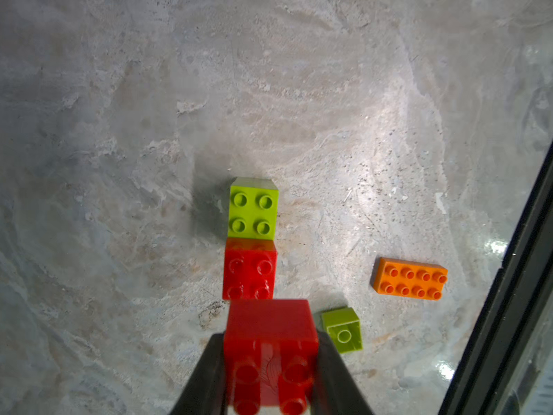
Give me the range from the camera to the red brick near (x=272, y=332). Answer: ~79 millimeters
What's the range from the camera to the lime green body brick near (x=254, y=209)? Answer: ~174 millimeters
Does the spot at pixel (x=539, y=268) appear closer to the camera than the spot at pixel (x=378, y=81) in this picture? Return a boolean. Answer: false
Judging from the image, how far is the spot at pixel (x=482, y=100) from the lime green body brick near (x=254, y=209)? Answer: ~215 millimeters
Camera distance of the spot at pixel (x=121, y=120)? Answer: ~187 millimeters
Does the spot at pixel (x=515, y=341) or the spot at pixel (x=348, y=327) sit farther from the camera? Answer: the spot at pixel (x=515, y=341)
